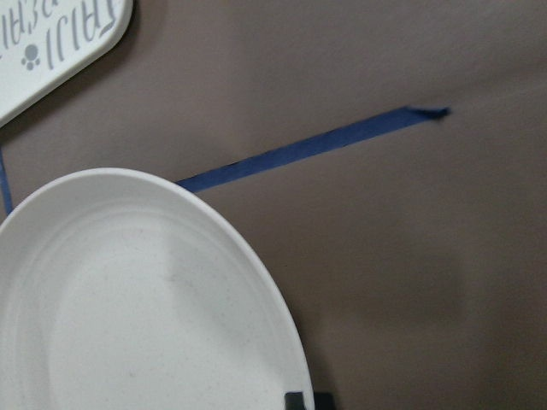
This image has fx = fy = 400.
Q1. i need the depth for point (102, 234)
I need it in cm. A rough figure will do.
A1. approximately 21 centimetres

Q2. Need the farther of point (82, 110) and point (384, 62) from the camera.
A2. point (82, 110)

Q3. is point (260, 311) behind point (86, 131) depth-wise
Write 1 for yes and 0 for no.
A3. 0

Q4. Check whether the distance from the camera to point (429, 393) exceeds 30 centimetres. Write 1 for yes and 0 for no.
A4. 0

